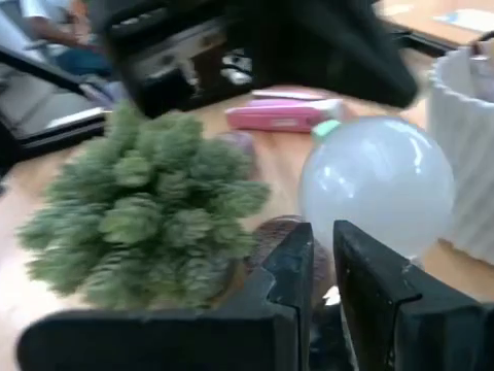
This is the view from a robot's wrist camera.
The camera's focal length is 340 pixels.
Input: Along the gripper's pointing direction, would the white lightbulb located at [377, 186] lie beyond a 4.1 cm advance? Write 1 for yes and 0 for no.
Output: 0
Input: Is the white lightbulb located at [377, 186] found on the right side of the jaws from the camera's view? Write 1 for yes and 0 for no.
Output: 1
Input: State the up/down offset of the white lightbulb located at [377, 186] from the gripper's pointing line in the gripper's own frame. I need it in centimeters.
Output: up 1.3
